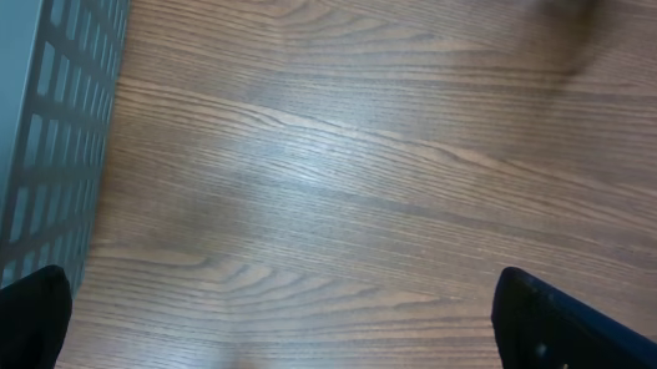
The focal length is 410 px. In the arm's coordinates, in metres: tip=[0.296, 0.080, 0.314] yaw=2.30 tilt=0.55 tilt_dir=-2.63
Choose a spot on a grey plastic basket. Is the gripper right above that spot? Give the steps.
Grey plastic basket: pixel (1, 21)
Where the gripper would land: (234, 202)
Gap right in the picture ≈ -0.107 m
Gap up in the picture ≈ 0.092 m
Picture right, in the arm's axes = (cos(yaw), sin(yaw)) = (cos(2.30), sin(2.30)) = (-0.666, 0.746)
Picture up, in the arm's axes = (-sin(yaw), cos(yaw)) = (-0.746, -0.666)
Move = gap right · picture right + gap up · picture up = -0.107 · (-0.666, 0.746) + 0.092 · (-0.746, -0.666) = (0.003, -0.141) m
New position = tip + move = (0.296, 0.080) + (0.003, -0.141) = (0.299, -0.061) m
Length of the move = √(0.003² + (-0.141)²) = 0.141 m
Lined up (within 0.02 m)? 0.141 ≥ 0.02, so no
